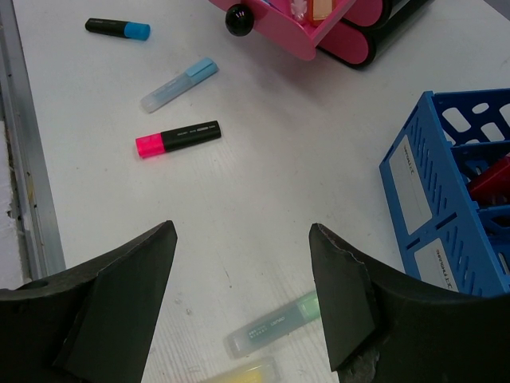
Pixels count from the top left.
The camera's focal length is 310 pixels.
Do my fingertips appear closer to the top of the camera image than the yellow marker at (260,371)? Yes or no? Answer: Yes.
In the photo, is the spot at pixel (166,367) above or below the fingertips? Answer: The spot at pixel (166,367) appears below the fingertips in the photo.
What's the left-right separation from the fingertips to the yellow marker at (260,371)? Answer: Roughly 1.2 cm to the right.
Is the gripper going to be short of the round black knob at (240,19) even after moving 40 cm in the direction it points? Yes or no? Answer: No
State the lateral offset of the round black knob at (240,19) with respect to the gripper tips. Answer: It's 1.1 cm to the left.
